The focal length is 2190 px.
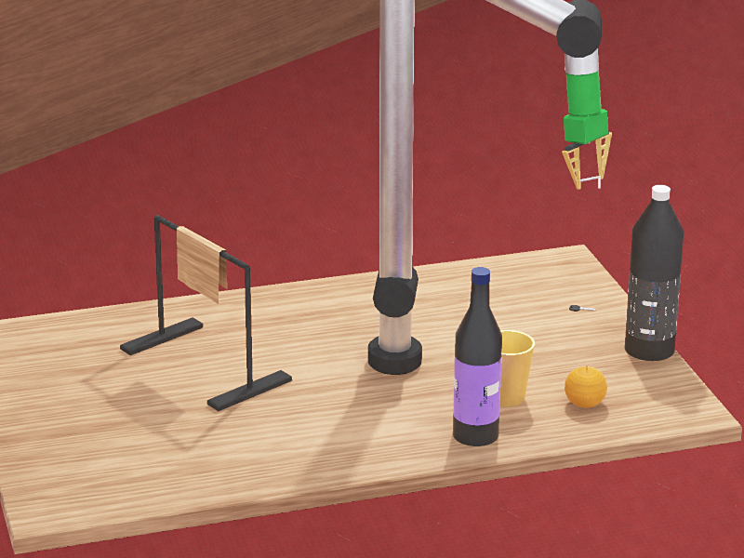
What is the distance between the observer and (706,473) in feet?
15.966

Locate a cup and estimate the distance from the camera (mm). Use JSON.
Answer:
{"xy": [515, 366], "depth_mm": 3642}

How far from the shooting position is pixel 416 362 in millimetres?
3786

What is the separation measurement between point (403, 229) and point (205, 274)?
1.127ft

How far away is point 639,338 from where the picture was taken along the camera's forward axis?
381.8 centimetres

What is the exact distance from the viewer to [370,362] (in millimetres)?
3796

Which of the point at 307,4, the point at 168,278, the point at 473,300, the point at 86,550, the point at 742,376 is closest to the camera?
the point at 473,300

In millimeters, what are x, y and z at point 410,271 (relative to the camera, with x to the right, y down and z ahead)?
(66, -13, 3726)

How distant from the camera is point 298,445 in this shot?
3.574 metres

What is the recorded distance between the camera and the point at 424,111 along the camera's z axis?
671.1 cm

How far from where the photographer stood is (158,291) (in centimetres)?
384.3

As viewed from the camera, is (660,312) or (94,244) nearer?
(660,312)

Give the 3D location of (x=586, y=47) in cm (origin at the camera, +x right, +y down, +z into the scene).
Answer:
(34.4, -37.1, 351.9)

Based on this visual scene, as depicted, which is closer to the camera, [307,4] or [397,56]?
[397,56]

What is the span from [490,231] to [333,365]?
220.7 cm

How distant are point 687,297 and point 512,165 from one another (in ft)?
3.006

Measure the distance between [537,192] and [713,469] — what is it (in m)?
1.497

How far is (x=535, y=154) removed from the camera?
6421mm
